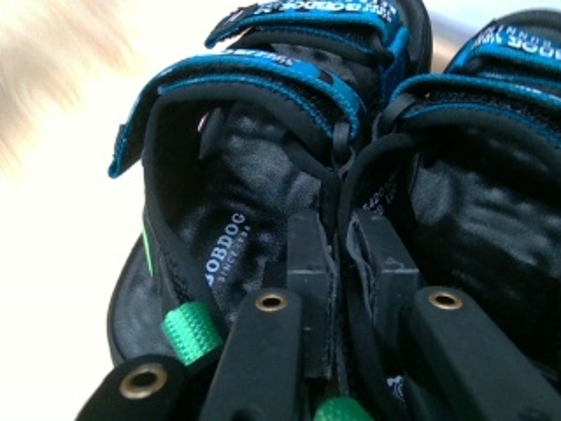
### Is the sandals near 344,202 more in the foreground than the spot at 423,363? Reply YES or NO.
NO

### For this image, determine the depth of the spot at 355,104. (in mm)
about 94 millimetres

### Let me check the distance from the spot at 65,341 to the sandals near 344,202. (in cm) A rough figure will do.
about 16 centimetres

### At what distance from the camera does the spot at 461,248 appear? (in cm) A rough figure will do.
about 12 centimetres

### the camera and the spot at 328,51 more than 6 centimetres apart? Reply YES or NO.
YES

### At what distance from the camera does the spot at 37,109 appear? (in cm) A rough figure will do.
about 26 centimetres

